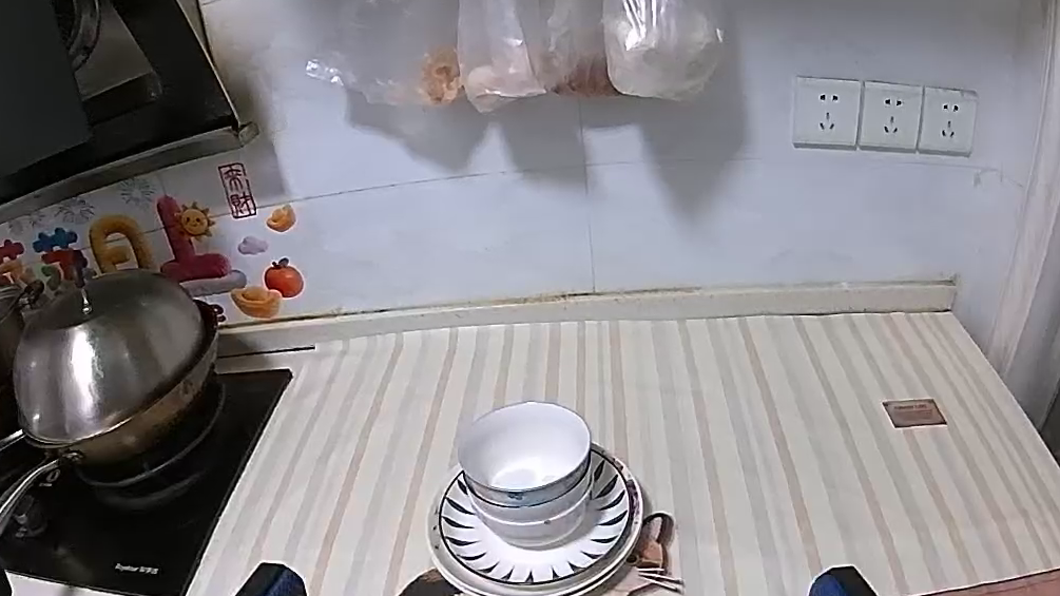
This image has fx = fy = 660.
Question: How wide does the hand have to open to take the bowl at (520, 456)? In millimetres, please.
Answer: 115 mm

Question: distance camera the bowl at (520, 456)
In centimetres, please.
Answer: 58.8 cm

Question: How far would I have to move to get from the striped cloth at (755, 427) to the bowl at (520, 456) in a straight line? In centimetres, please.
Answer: 29.2 cm

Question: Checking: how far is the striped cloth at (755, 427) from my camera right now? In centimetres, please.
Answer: 72.2 cm

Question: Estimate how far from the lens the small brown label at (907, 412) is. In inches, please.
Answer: 28.1 in

